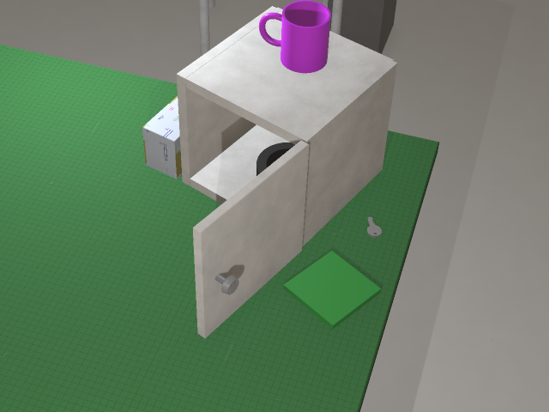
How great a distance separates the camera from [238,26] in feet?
10.254

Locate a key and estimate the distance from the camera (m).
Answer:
(373, 228), 1.538 m

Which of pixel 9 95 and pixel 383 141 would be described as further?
pixel 9 95

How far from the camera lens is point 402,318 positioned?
90.34 inches

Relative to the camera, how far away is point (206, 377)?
1.334m

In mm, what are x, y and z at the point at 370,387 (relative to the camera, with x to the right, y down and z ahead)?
(212, 403, 2155)

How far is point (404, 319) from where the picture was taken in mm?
2293

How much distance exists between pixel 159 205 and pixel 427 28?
1810 mm

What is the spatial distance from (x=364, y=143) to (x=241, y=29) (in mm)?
265

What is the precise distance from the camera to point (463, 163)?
268.8 centimetres

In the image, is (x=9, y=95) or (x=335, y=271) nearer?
(x=335, y=271)

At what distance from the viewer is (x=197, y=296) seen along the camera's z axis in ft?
4.336

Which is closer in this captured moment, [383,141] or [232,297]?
[232,297]

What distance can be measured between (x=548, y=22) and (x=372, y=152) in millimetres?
1850

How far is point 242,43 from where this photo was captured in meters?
1.510

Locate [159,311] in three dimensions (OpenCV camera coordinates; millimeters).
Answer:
(-168, 153, 1413)

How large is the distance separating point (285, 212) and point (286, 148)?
245 millimetres

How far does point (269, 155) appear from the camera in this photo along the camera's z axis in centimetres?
159.8
